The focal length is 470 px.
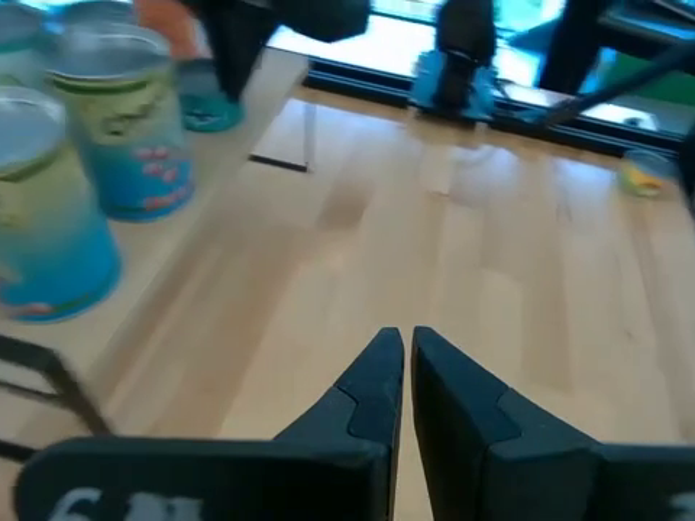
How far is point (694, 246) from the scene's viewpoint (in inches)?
22.72

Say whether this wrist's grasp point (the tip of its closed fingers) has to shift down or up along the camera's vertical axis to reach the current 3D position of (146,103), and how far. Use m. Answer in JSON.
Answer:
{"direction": "up", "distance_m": 0.106}

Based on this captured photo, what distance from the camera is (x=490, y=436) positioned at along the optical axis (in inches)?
2.33

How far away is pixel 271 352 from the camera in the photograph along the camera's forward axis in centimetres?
41.8

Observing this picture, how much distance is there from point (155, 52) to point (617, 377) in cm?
45.9

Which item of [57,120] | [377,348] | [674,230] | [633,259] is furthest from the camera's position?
[674,230]

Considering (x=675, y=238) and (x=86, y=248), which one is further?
(x=675, y=238)

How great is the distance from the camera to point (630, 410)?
0.409 meters

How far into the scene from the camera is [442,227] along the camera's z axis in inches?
21.81

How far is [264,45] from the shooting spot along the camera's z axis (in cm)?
35.0

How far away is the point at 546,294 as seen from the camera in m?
0.495

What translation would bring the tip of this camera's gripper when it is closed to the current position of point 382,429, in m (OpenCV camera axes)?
(-0.008, 0.002, -0.048)

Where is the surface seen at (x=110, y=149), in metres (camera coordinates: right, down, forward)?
(-0.132, -0.062, 0.265)

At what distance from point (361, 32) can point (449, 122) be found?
1.461 feet

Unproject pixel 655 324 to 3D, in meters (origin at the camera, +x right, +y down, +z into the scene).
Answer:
(0.323, 0.068, 0.481)

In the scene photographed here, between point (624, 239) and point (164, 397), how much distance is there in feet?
1.791

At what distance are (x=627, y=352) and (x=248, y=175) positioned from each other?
0.465m

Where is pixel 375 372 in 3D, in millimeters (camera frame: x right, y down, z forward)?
(5, 19, 79)

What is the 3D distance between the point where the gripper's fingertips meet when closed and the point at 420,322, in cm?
35.4

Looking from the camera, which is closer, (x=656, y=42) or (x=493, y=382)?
(x=493, y=382)

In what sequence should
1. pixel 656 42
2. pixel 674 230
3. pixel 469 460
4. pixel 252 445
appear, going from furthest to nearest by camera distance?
pixel 656 42, pixel 674 230, pixel 469 460, pixel 252 445

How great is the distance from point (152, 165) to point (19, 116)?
78 millimetres

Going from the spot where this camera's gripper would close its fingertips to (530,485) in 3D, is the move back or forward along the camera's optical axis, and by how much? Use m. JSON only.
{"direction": "back", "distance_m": 0.062}

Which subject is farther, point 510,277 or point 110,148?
point 510,277

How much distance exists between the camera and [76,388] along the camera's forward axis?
0.738ft

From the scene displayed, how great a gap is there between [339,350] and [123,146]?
0.247 m

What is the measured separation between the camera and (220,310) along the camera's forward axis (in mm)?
444
